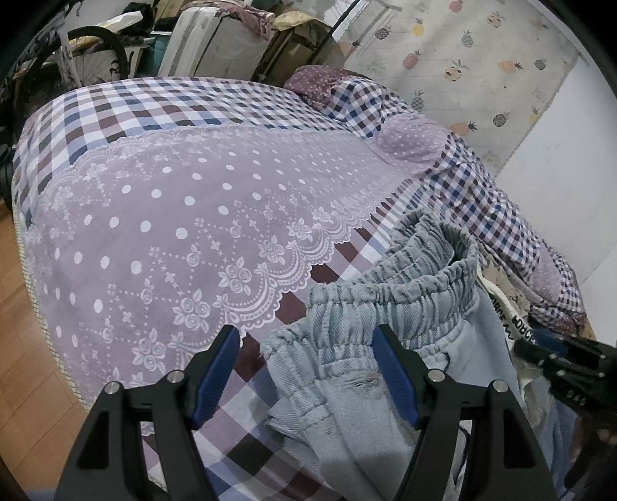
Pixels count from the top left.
What's the range from the camera to point 218,434? Tell me briefly.
The range from the camera to point 218,434 is 109 millimetres.
What's the range from the camera to point 414,94? Tell me briefly.
The range from the camera to point 414,94 is 946 millimetres.
What's the range from the camera to point 283,189? Tell me briefly.
The range from the camera to point 283,189 is 244 millimetres.
What's the range from the camera to point 270,284? Tell me briefly.
The range from the camera to point 270,284 is 175 millimetres.
What's the range from the camera to point 385,205? Tell me briefly.
The range from the camera to point 385,205 is 426 millimetres.
What's the range from the camera to point 246,359? Tell me briefly.
The range from the camera to point 246,359 is 140 millimetres.
Distance between point 385,205 and point 270,284 please
Tell me briefly.
The Euclidean distance from point 385,205 to point 270,284 measures 336 millimetres.
